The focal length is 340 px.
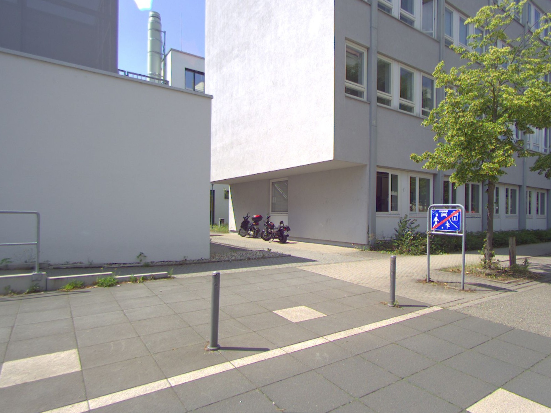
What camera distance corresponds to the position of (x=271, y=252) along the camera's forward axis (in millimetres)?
10532

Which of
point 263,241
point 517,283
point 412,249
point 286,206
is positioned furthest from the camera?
point 286,206

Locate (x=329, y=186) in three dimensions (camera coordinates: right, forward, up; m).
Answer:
(2.29, 14.32, 0.80)

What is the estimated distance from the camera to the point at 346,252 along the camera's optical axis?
1158cm

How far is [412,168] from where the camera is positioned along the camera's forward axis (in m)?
14.3

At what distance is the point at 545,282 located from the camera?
6866mm

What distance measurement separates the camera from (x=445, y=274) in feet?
23.8

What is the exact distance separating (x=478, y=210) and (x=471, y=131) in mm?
12706

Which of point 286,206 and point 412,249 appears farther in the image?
point 286,206

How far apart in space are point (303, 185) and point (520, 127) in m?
8.76

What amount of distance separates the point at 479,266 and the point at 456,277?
5.11 feet

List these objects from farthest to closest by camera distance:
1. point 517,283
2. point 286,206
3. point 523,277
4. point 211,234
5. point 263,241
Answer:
point 211,234
point 286,206
point 263,241
point 523,277
point 517,283

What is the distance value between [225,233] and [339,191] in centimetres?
936

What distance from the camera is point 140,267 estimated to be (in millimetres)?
7865

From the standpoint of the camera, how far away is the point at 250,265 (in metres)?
8.33

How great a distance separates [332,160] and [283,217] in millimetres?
5796

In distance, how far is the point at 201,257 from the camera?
942 cm

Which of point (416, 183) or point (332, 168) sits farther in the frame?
point (416, 183)

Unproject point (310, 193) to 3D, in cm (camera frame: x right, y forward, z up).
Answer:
(157, 1536, 58)

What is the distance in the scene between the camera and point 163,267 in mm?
8058

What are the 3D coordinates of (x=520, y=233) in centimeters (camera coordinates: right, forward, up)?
(1221, 1630, -128)

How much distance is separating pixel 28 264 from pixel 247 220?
1272cm

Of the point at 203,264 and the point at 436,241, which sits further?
the point at 436,241
